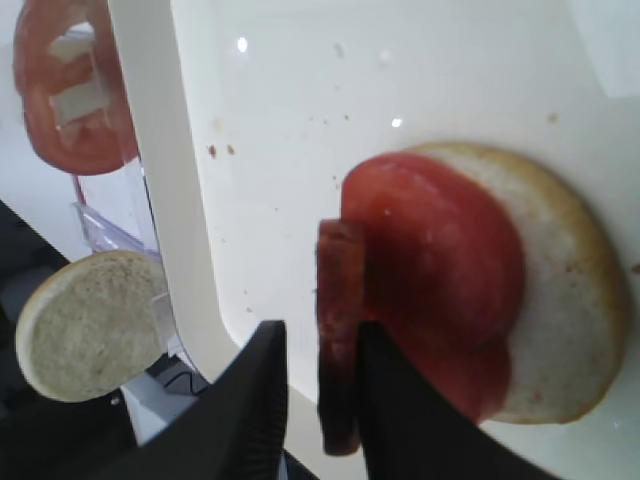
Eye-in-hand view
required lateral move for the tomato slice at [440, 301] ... Right.
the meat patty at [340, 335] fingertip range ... 2 cm.
